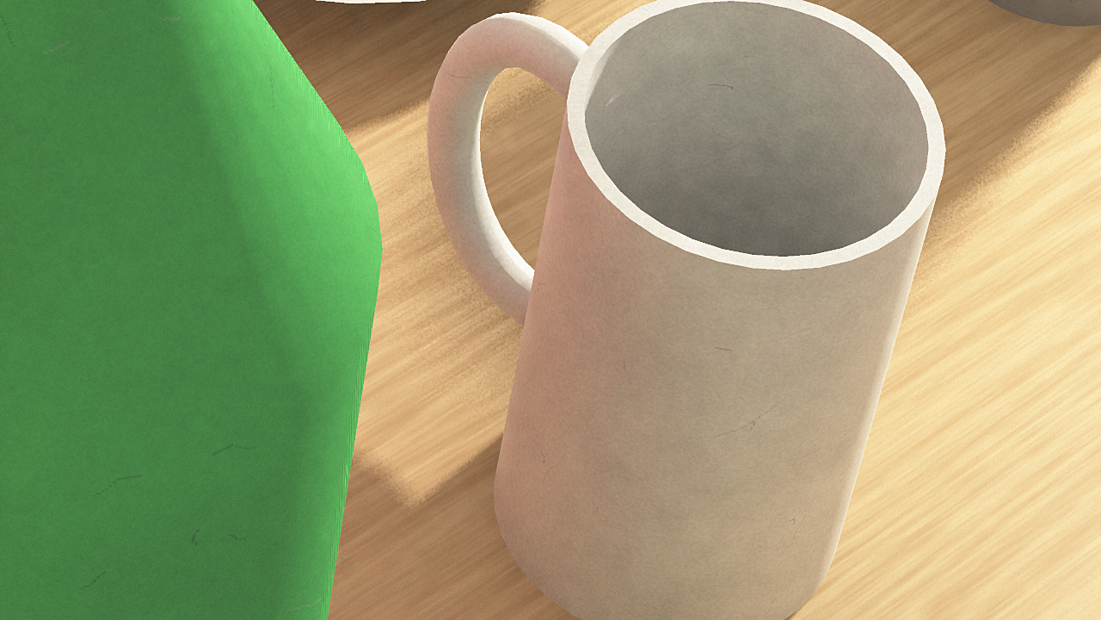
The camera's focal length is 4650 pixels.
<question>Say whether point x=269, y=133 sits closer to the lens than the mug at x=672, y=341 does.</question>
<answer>yes</answer>
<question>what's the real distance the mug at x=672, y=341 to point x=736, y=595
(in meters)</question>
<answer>0.072 m</answer>
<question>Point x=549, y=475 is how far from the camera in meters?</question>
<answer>0.848 m</answer>
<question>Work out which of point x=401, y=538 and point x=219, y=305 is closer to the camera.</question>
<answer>point x=219, y=305</answer>
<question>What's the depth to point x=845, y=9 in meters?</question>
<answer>0.981 m</answer>
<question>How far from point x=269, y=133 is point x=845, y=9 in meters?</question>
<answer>0.418 m</answer>
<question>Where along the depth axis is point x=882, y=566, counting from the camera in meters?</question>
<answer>0.884 m</answer>
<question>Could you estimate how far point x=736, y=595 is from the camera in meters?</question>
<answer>0.856 m</answer>
